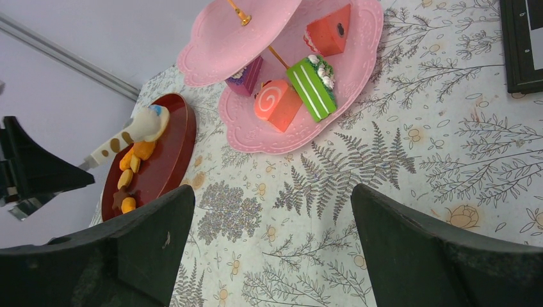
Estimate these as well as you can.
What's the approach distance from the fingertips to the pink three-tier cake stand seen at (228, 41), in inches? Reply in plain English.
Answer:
Ignoring sideways offset, the pink three-tier cake stand seen at (228, 41) is ahead of the fingertips along the gripper's axis by 9 inches.
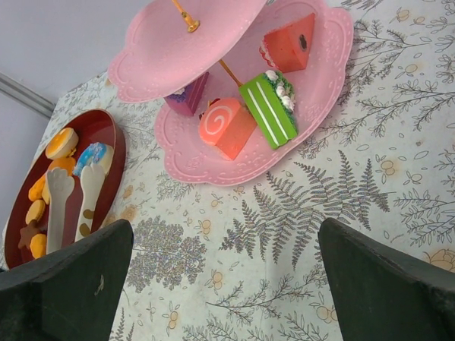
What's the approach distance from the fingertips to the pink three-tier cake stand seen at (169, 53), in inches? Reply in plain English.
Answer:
Ignoring sideways offset, the pink three-tier cake stand seen at (169, 53) is ahead of the fingertips along the gripper's axis by 9 inches.
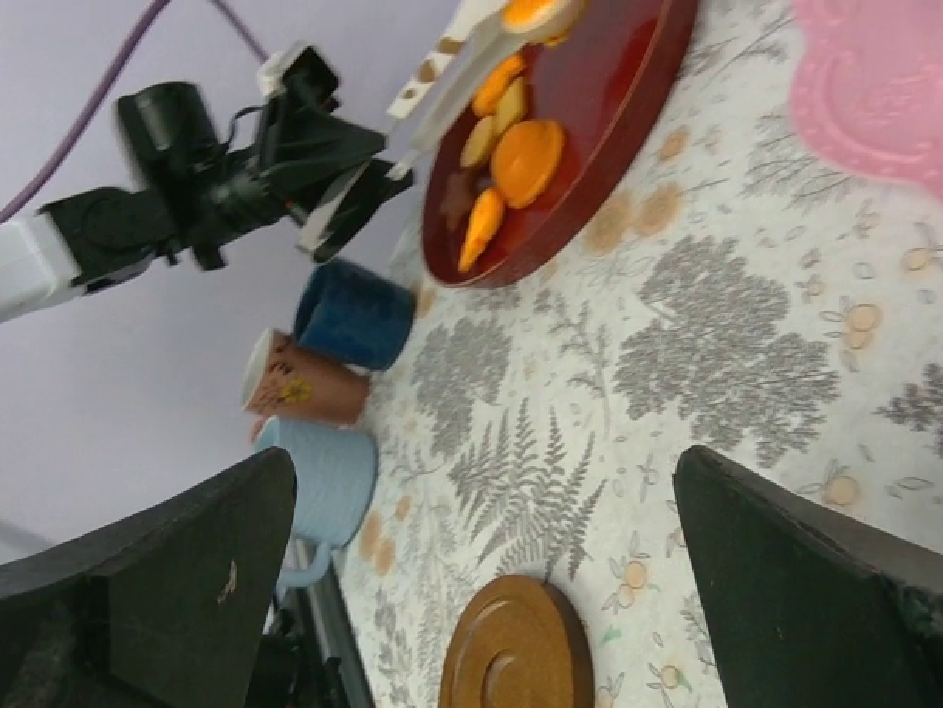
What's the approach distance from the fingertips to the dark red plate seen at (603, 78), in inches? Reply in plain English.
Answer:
Ignoring sideways offset, the dark red plate seen at (603, 78) is ahead of the fingertips along the gripper's axis by 14 inches.
